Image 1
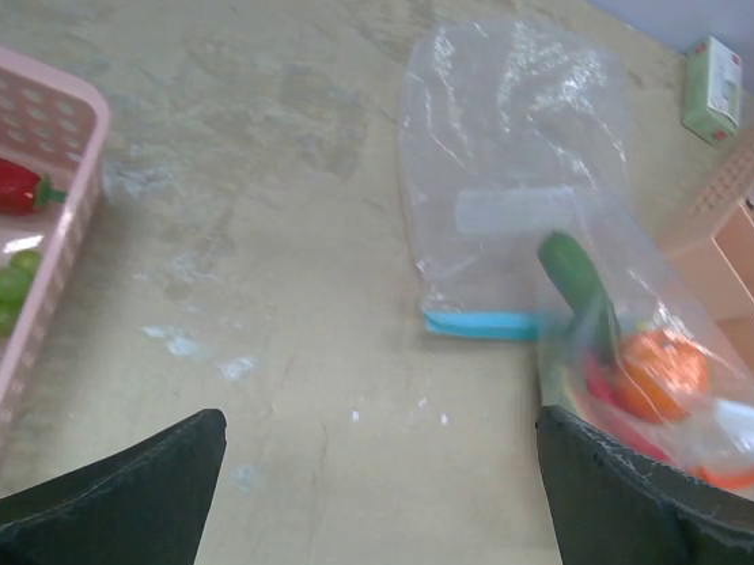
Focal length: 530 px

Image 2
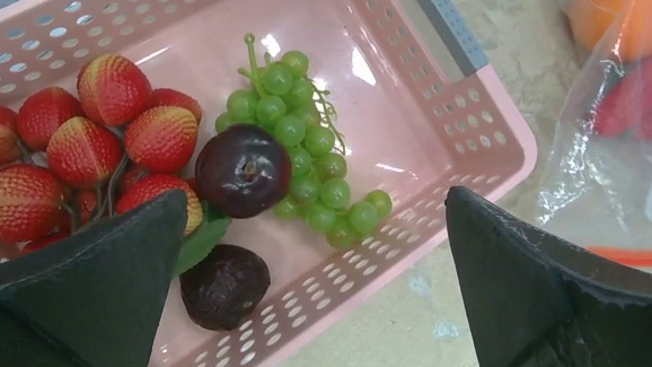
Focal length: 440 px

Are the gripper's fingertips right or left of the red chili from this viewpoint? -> Left.
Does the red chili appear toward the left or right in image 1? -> Left.
